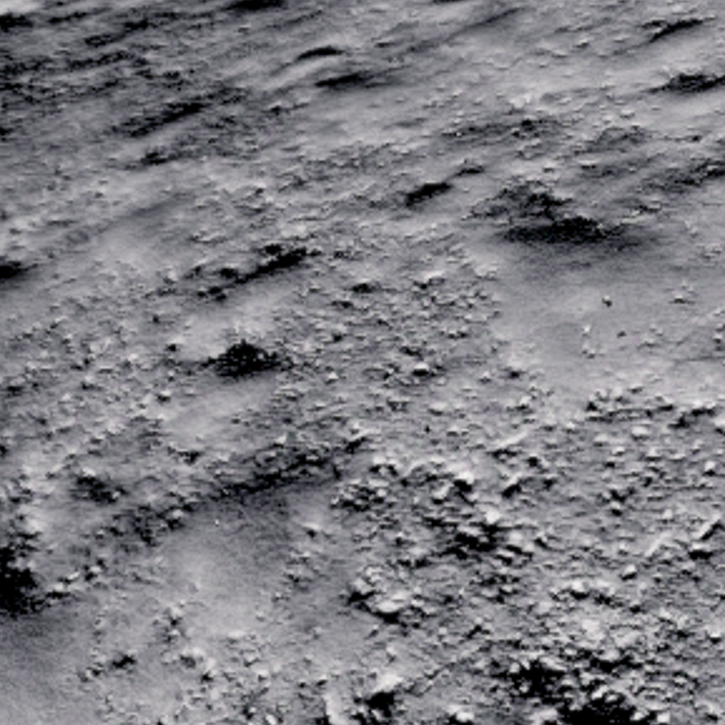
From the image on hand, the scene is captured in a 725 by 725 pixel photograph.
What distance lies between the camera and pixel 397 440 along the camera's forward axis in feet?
15.8

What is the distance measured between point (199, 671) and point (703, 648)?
237 centimetres

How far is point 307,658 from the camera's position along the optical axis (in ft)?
13.7

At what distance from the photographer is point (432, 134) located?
276 inches

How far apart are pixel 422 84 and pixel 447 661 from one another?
5.68 metres

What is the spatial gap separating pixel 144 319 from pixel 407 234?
7.45ft

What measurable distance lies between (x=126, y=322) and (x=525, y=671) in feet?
14.4

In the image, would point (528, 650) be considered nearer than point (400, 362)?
Yes

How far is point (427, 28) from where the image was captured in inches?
343

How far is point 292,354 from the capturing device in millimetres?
5700

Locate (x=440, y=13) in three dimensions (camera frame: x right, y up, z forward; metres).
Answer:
(0.92, 4.14, 8.88)

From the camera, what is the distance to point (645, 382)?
435 cm

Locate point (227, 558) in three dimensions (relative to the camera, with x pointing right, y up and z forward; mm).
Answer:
(-707, -1000, 4763)

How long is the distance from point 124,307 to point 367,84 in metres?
3.45

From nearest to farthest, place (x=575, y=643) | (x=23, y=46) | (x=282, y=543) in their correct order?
(x=575, y=643)
(x=282, y=543)
(x=23, y=46)

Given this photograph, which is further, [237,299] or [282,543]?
[237,299]

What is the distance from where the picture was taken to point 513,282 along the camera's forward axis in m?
5.29

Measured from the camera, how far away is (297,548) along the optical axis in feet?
15.1

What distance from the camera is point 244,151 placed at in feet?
27.0

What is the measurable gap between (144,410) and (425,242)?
7.57 ft

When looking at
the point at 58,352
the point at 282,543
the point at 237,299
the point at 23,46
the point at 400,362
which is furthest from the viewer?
the point at 23,46

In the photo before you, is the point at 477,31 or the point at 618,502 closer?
the point at 618,502

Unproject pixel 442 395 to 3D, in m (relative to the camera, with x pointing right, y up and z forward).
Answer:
(0.50, -0.16, 4.89)
